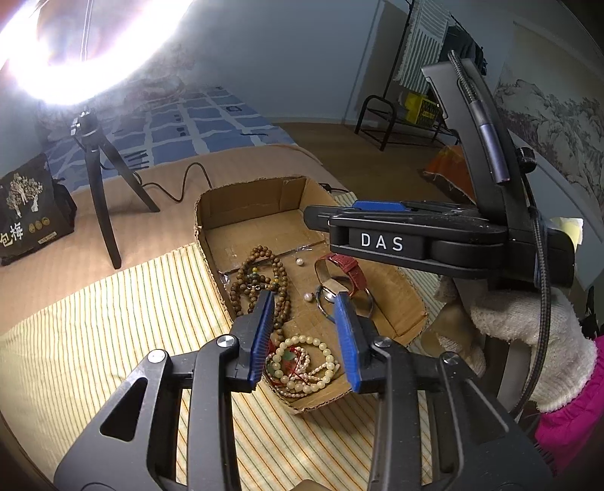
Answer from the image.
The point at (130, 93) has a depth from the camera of 601mm.
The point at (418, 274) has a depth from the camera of 329mm.
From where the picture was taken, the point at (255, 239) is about 300mm away.
